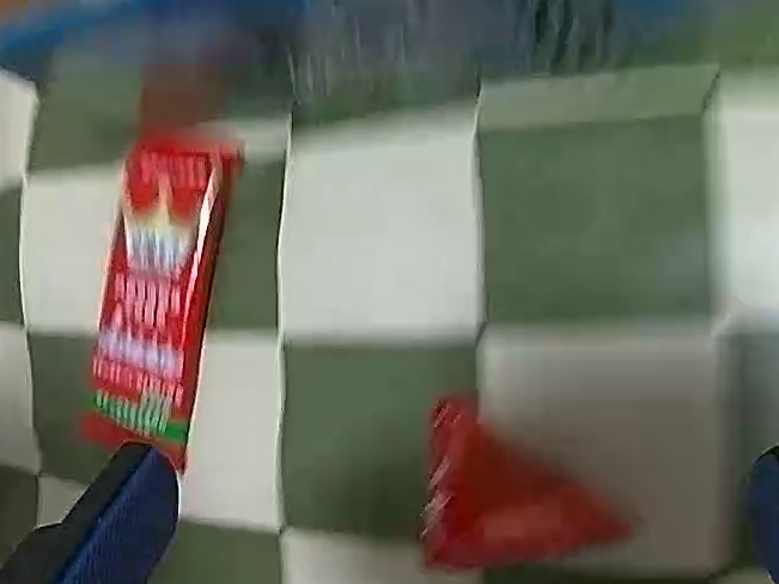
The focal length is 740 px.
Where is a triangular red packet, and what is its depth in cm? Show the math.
Position in the image: (503, 498)
Edges: (428, 480), (609, 499)
Apparent size = √((609 − 428)² + (499 − 480)²) = 182 px
Physical size ≈ 5.5 cm
Depth = focal length × physical size / apparent size = 740 × 5.5 / 182 = 22.4 cm
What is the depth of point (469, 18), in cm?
21.4
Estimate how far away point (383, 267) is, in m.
0.26
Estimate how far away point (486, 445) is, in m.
0.22
